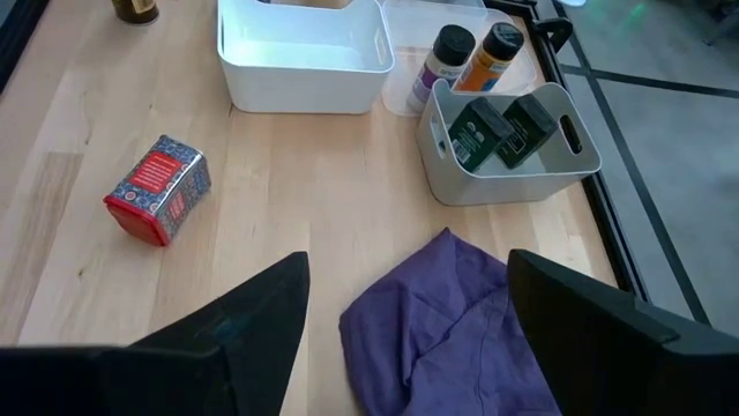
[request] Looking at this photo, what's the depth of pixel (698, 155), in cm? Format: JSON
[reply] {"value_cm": 217.4}
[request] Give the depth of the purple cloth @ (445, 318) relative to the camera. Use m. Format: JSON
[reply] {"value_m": 0.373}
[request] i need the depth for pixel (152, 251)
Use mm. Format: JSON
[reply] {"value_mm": 361}
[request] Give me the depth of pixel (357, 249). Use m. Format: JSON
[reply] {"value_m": 0.410}
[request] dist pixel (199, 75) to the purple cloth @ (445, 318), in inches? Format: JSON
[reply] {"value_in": 16.4}
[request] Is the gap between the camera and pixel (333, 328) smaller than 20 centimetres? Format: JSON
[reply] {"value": false}
